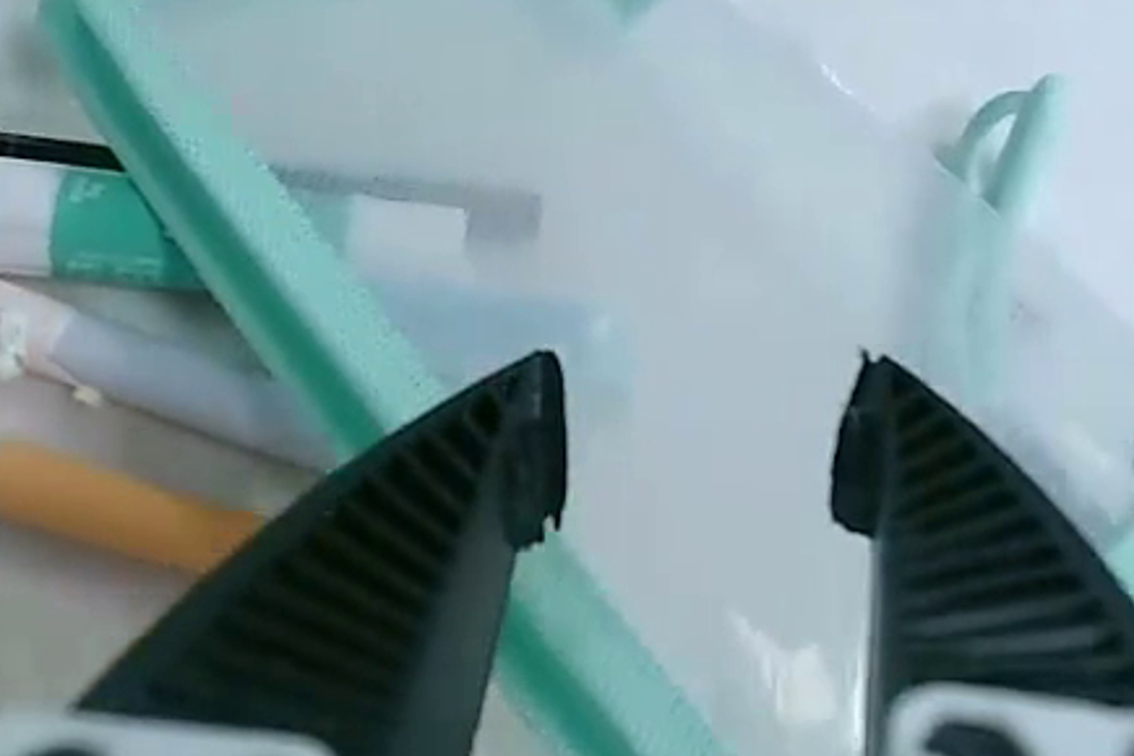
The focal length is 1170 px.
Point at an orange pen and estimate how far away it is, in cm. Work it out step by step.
Location: (35, 486)
Endpoints: (2, 516), (27, 442)
Size in the image = sqrt((27 - 2)^2 + (516 - 442)^2) = 78 px
True size: about 1.1 cm
Depth = focal length * true size / size in the image = 1170 * 1.1 / 78 = 16.5 cm
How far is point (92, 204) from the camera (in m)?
0.194
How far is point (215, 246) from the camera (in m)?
0.181
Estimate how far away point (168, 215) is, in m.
0.187
